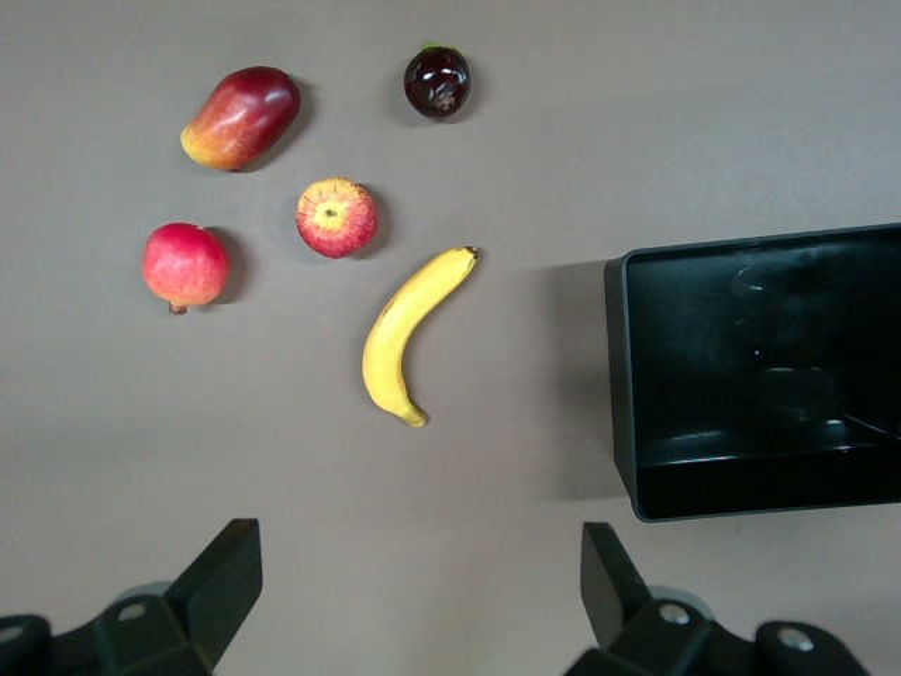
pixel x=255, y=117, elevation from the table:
5.0 cm.
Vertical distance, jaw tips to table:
40.9 cm.
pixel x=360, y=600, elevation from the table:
0.0 cm.
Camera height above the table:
56.0 cm.
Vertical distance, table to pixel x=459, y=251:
2.8 cm.
